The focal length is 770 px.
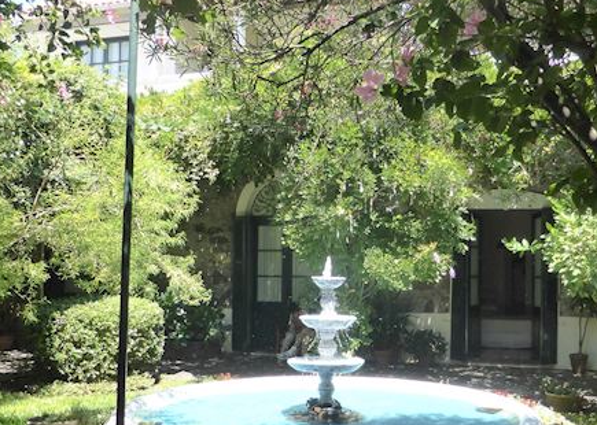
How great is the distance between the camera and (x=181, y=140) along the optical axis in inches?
513

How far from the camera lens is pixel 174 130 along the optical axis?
1290 cm

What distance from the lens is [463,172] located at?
1075cm

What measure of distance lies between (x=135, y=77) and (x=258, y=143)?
7625 millimetres

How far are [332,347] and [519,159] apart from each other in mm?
5725

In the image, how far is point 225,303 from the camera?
15.3 m

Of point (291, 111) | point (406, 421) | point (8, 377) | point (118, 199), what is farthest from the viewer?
point (8, 377)

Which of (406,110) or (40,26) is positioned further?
(40,26)

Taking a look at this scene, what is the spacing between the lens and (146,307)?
11302 mm

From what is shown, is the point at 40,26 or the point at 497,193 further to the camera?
the point at 497,193

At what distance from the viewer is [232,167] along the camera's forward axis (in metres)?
13.3

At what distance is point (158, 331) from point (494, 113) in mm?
10001

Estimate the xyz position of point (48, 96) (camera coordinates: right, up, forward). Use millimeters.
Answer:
(-2988, 1384, 9578)

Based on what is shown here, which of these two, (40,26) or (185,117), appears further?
(185,117)

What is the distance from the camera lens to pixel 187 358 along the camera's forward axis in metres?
14.1

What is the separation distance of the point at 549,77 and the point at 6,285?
25.2 ft

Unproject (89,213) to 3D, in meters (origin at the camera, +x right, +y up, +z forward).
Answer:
(-2.47, -0.02, 9.36)

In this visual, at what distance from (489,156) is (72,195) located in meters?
5.52

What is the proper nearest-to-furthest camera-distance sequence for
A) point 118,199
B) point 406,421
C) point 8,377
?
point 406,421
point 118,199
point 8,377

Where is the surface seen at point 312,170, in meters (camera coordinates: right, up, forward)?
(0.20, 0.60, 11.11)

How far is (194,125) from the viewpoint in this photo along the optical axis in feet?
42.7

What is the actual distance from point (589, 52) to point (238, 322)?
12.9 metres

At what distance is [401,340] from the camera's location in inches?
527
